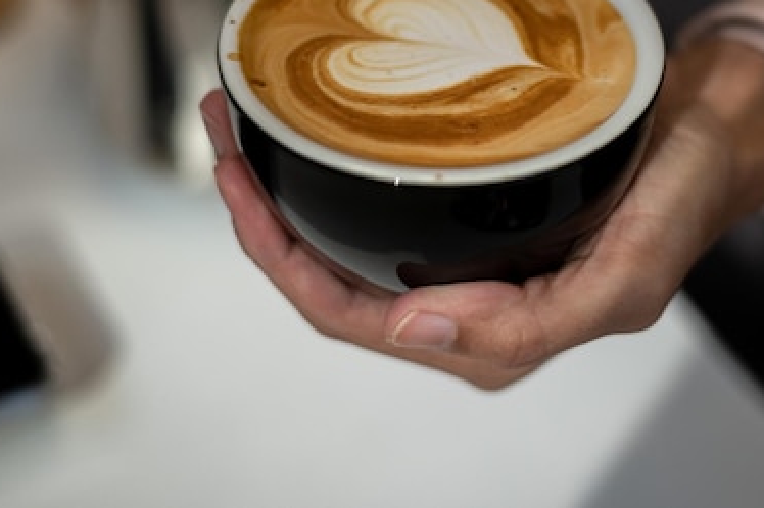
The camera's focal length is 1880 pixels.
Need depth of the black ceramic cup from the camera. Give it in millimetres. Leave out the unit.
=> 408
